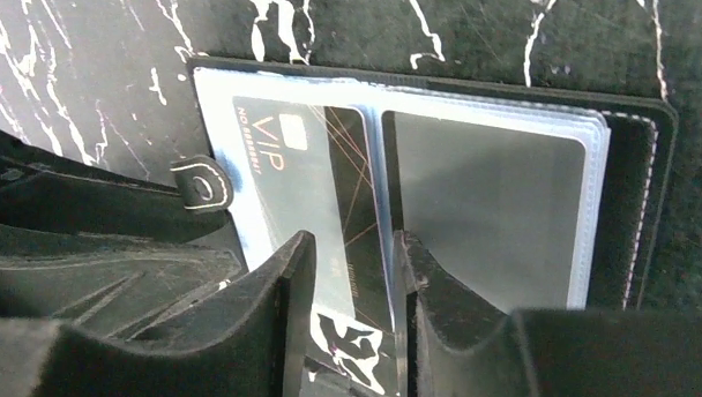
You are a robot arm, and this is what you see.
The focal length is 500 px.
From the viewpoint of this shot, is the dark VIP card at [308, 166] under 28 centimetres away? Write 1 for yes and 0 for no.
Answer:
1
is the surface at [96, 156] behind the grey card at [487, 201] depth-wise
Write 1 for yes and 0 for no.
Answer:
1
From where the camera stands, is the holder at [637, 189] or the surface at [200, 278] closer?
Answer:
holder at [637, 189]
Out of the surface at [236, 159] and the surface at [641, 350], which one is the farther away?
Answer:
surface at [236, 159]
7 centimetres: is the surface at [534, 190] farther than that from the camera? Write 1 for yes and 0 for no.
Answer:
1
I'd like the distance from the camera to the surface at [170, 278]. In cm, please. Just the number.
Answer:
19.1
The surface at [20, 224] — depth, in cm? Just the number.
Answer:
19.2
